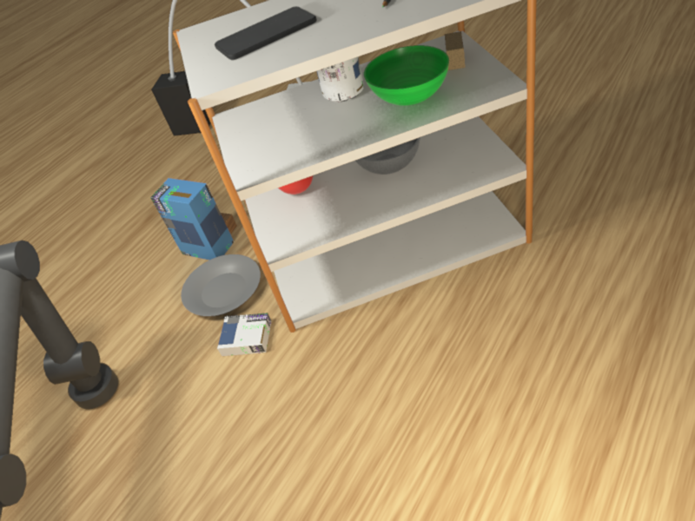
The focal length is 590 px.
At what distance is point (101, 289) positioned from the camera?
4.282 feet

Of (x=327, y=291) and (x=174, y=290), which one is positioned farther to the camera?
(x=174, y=290)

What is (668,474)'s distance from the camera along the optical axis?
31.42 inches

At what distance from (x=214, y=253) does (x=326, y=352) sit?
1.216ft

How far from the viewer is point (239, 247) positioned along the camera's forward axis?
1.31 m

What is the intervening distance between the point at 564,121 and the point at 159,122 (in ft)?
3.77

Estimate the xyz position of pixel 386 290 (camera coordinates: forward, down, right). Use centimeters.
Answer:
(111.6, 5.6, 7.3)

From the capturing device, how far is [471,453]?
34.41 inches

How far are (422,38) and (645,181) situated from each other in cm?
89.4

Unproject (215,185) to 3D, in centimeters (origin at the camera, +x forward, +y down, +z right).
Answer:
(149.7, -18.9, -33.4)

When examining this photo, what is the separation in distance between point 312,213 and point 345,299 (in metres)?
0.18

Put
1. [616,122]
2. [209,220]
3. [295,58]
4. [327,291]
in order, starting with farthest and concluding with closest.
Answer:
[616,122] → [209,220] → [327,291] → [295,58]

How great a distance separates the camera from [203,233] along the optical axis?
4.028 ft

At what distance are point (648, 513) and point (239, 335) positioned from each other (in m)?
0.70

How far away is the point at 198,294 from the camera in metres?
1.22

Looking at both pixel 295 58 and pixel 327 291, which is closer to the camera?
pixel 295 58

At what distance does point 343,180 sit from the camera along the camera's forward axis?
3.645 feet

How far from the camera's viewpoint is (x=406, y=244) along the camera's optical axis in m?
1.18

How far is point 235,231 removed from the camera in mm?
1351

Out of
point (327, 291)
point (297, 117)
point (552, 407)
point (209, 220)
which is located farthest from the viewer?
point (209, 220)

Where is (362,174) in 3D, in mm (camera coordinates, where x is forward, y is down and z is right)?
(1112, -162, 28)

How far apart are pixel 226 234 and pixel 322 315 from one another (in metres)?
0.33

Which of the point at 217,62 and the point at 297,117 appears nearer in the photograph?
the point at 217,62
